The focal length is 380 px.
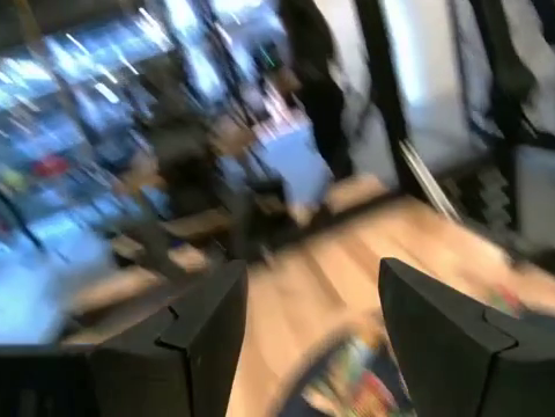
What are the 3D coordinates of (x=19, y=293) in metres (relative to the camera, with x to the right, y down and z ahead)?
(-2.277, 0.750, 3.281)

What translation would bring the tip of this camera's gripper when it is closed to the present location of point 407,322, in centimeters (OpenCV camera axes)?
(1.9, 0.6, -2.4)

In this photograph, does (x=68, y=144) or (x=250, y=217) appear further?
(x=68, y=144)

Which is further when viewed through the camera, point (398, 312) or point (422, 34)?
point (422, 34)

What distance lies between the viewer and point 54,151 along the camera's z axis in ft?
12.311

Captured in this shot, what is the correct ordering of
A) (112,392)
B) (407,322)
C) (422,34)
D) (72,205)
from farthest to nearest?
(72,205)
(422,34)
(407,322)
(112,392)

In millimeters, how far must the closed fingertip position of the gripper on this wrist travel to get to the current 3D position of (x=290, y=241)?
621

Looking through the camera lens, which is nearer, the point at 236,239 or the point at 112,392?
the point at 112,392

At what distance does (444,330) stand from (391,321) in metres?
0.025

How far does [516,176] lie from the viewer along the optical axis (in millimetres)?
724

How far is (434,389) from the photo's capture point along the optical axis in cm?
7.5

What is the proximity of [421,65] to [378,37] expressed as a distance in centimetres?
313.3

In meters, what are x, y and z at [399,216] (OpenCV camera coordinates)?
(0.229, 0.014, 0.701)

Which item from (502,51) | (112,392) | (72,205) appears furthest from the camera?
(72,205)

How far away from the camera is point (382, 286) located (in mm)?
101

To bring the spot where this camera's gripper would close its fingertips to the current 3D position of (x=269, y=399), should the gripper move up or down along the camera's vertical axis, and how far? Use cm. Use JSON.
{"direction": "down", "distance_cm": 19.8}

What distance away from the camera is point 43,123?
143.18 inches

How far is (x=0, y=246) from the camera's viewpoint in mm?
4262

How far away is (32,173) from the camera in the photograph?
12.615ft

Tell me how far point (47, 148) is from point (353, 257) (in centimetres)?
400.6

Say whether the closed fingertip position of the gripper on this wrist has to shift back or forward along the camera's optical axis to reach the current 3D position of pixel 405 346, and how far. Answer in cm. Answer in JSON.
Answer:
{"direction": "back", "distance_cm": 2.2}

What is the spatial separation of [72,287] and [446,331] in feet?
11.251

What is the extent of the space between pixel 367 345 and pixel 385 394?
2.70 inches

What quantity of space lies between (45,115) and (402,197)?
3888 millimetres

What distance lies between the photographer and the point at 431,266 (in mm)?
537

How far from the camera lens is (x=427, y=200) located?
0.714 metres

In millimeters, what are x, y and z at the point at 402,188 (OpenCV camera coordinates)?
(247, -40, 735)
